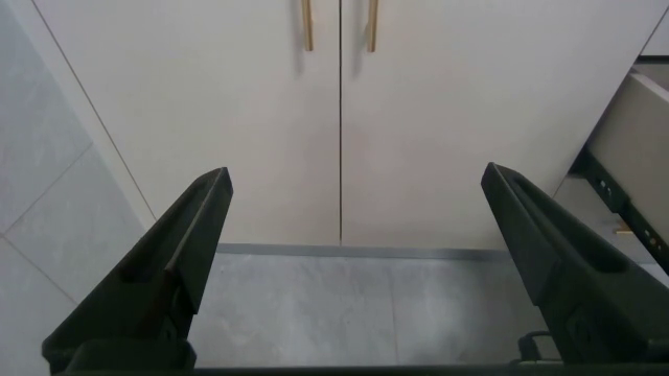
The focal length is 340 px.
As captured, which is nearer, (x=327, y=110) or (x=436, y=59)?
(x=436, y=59)

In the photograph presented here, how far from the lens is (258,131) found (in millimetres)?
552

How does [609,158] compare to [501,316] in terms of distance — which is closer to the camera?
[609,158]

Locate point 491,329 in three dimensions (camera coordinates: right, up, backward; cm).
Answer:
(34.6, -29.0, -71.8)

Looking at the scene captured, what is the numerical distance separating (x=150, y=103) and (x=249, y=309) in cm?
47.6

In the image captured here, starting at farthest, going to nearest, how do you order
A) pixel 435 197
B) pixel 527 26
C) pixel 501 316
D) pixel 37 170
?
pixel 501 316 > pixel 435 197 > pixel 37 170 > pixel 527 26

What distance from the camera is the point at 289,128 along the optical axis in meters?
0.546

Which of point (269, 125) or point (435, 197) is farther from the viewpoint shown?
point (435, 197)

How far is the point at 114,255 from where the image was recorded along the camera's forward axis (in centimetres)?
64.6

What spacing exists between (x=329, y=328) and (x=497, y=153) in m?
0.485

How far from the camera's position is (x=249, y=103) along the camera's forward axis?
1.700 ft

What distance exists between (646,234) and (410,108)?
0.360 metres

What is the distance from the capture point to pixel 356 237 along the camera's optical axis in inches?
28.78

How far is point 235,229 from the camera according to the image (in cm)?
72.4

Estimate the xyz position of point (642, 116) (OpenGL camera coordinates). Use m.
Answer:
(0.423, 0.105, -0.448)

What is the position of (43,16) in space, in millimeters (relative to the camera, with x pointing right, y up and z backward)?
(-380, 237, -446)

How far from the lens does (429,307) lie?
2.481 ft

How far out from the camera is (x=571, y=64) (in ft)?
1.478

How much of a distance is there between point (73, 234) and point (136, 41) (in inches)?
13.02

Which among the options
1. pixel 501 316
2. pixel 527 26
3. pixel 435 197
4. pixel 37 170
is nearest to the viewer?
pixel 527 26

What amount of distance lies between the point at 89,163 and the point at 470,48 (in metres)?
0.631

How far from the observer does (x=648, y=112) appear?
440mm

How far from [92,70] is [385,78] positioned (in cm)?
42.7
